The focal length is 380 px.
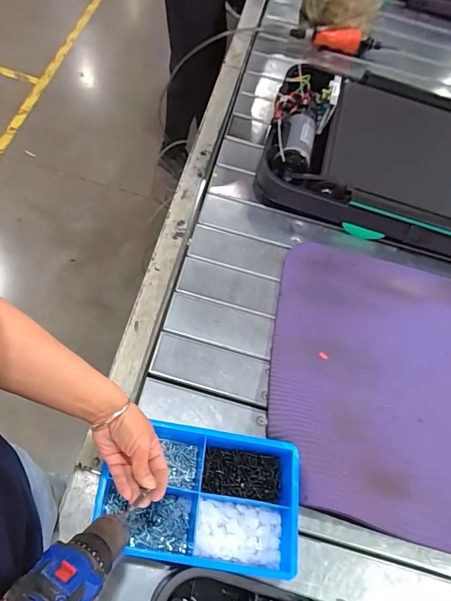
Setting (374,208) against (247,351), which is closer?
(247,351)

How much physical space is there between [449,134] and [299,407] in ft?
2.838

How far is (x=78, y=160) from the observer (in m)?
1.947

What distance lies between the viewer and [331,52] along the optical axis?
55.26 inches

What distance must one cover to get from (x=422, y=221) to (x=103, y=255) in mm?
1152

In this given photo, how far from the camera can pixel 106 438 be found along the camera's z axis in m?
0.432

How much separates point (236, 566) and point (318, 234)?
2.516 ft

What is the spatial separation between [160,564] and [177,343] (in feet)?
1.306

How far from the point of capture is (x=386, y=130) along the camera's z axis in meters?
1.208

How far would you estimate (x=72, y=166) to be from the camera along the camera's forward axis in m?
1.904

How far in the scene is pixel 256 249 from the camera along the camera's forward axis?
3.088 ft

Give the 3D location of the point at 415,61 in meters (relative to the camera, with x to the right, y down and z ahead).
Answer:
(0.532, -0.661, 1.474)

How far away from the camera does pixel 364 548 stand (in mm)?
612

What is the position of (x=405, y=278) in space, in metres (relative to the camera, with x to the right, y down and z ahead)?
(0.375, -0.019, 0.956)

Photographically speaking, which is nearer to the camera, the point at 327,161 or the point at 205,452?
the point at 205,452

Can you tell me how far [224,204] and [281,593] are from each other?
0.811 meters

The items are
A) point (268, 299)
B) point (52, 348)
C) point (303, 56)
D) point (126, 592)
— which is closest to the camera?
point (52, 348)

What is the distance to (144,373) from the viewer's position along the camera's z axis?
70.0 centimetres

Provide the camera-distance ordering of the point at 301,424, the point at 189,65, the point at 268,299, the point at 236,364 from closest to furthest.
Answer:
the point at 301,424
the point at 236,364
the point at 268,299
the point at 189,65

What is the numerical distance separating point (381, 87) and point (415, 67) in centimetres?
34.2

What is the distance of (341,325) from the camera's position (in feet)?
2.806

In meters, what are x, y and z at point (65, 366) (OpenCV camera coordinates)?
(-0.180, 0.078, 0.397)

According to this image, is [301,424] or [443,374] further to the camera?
[443,374]
